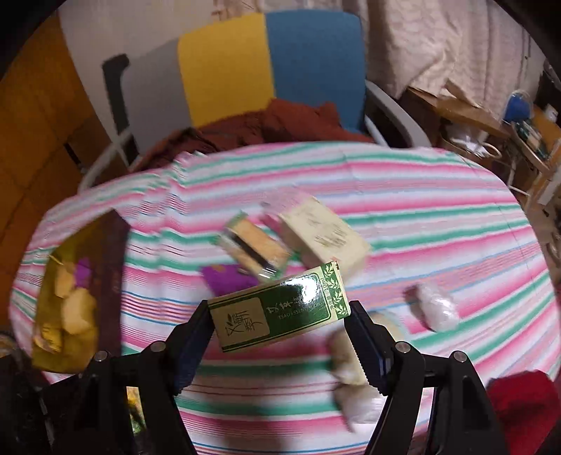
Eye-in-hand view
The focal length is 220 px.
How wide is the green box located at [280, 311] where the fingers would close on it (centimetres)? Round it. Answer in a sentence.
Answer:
To grasp the green box located at [280, 311], the gripper must open about 3 centimetres.
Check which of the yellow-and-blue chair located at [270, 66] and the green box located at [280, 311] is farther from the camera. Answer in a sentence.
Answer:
Looking at the yellow-and-blue chair located at [270, 66] and the green box located at [280, 311], the one further back is the yellow-and-blue chair.
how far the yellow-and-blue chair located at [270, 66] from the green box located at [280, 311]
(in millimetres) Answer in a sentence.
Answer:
In the real scene, the yellow-and-blue chair located at [270, 66] and the green box located at [280, 311] are separated by 887 millimetres, point to point.
